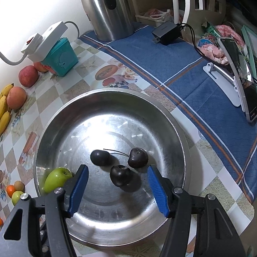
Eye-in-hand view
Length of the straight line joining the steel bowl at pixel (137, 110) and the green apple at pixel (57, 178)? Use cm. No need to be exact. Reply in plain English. The steel bowl at pixel (137, 110) and the green apple at pixel (57, 178) sit about 16 cm from each other.
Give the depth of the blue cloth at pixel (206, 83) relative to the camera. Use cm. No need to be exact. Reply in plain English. In camera coordinates, the blue cloth at pixel (206, 83) has a depth of 20 cm.
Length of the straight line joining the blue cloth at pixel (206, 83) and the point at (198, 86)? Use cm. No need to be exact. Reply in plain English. Between the blue cloth at pixel (206, 83) and the point at (198, 86), the distance is 3 cm.
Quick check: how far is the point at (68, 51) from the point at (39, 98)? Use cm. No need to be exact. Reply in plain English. The direct distance between the point at (68, 51) and the point at (39, 98) works out to 15 cm.
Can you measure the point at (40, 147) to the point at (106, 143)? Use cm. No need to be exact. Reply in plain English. The point at (40, 147) and the point at (106, 143) sit about 12 cm from each other.
